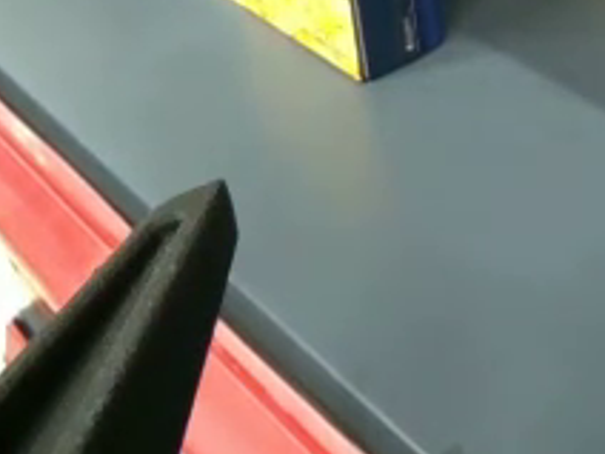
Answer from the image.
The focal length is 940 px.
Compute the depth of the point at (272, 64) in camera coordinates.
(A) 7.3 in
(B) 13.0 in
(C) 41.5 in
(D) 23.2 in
B
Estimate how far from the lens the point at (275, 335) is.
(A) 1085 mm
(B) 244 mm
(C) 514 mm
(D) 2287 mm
B
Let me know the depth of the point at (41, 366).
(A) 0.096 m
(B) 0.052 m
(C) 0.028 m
A
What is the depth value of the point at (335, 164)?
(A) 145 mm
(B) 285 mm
B
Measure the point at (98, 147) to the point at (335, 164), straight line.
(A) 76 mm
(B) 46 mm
A
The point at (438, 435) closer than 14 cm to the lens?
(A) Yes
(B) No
B
